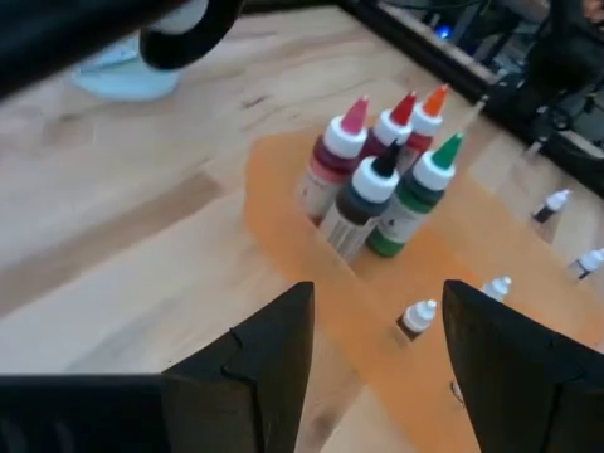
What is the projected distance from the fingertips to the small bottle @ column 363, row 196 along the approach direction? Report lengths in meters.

0.172 m

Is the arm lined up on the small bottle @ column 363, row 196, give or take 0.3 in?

no

